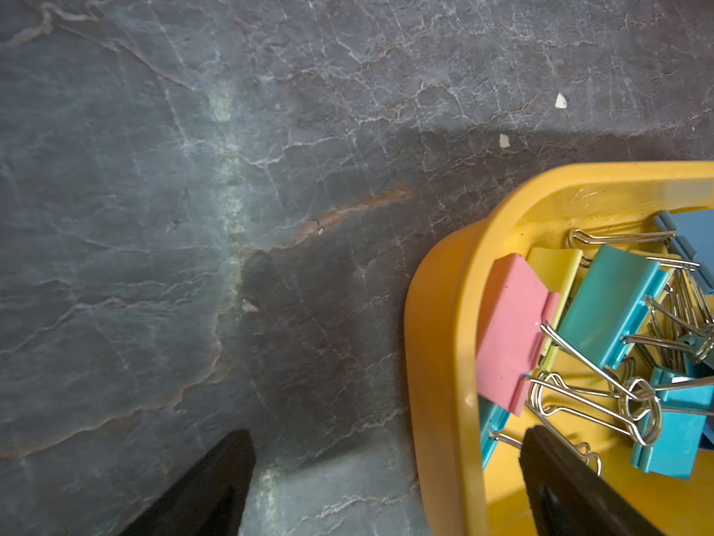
- depth from camera for pixel (197, 27)
- Approximately 12.5 centimeters.
- Guess how far pixel (353, 415) is from the lens.
- Approximately 13.6 centimeters.
- How far is pixel (289, 13) to pixel (353, 415)?
- Approximately 16.2 centimeters.
- Looking at this photo, what's the depth of pixel (172, 229)?
- Approximately 12.3 centimeters.
- Range to pixel (23, 95)?
- Approximately 11.3 centimeters.
